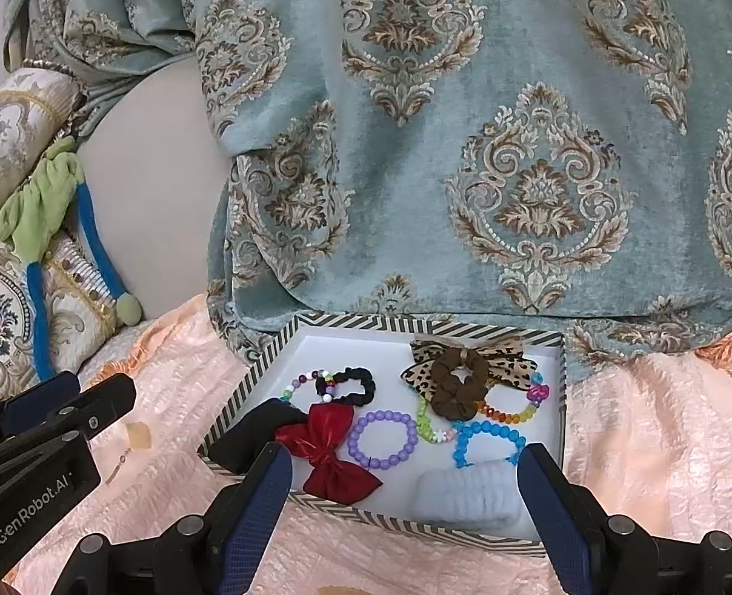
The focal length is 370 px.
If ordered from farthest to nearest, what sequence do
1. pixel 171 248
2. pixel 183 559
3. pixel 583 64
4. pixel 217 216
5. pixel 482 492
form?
pixel 171 248, pixel 217 216, pixel 583 64, pixel 482 492, pixel 183 559

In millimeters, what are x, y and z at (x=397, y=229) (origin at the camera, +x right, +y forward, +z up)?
(38, 454, 83)

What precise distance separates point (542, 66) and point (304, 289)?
42.3 cm

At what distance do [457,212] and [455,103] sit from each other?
0.450 ft

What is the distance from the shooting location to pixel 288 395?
1.338 ft

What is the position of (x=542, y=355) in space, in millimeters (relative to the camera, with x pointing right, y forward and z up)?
(188, 365, -58)

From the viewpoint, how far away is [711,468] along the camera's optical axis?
0.649 ft

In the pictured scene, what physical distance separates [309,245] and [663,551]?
50.5 centimetres

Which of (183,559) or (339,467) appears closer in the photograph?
(183,559)

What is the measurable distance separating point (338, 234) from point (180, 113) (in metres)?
0.383

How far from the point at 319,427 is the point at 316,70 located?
1.488 feet

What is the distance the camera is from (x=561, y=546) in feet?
0.214

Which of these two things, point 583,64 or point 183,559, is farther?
point 583,64

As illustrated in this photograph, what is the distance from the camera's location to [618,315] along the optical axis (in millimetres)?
371

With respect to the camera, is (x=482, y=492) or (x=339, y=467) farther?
(x=339, y=467)

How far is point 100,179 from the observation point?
0.661 m

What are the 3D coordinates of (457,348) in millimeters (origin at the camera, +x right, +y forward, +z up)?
(94, 373, -52)

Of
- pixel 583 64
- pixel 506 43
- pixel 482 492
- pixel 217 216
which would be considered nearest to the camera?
pixel 482 492

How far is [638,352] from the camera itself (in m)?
0.313

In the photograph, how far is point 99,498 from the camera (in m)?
0.320

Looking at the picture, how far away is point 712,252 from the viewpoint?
297mm

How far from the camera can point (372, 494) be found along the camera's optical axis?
0.286 m

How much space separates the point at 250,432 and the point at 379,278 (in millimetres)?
252
